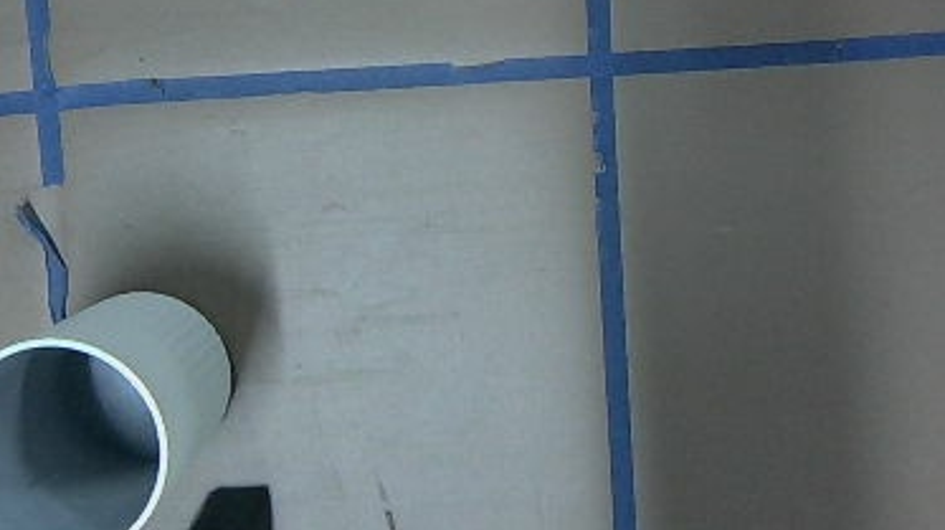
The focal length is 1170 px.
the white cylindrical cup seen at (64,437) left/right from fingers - left by 20.9 cm
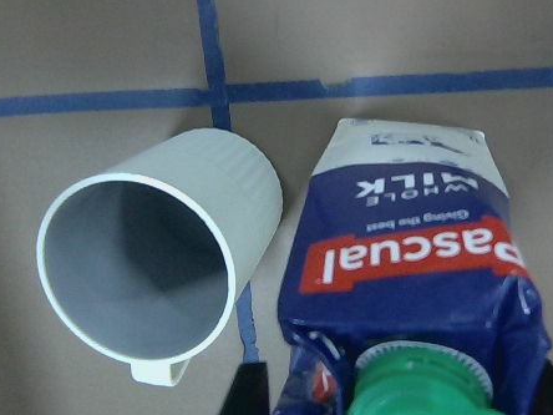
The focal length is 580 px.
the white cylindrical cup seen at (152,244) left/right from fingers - left by 11.5 cm
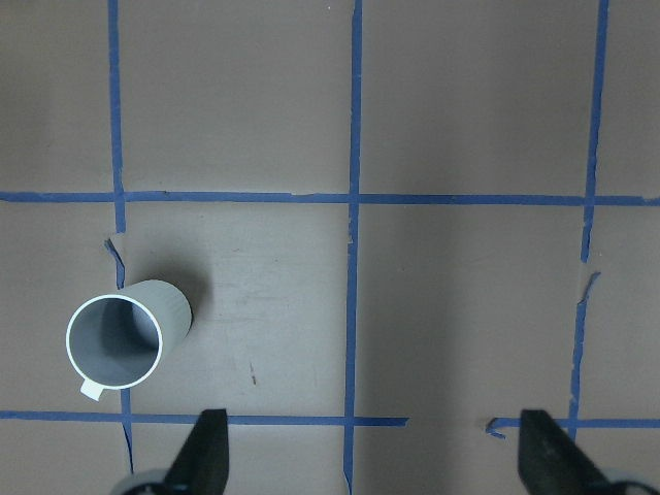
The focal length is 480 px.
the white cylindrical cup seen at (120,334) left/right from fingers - left by 22.8 cm
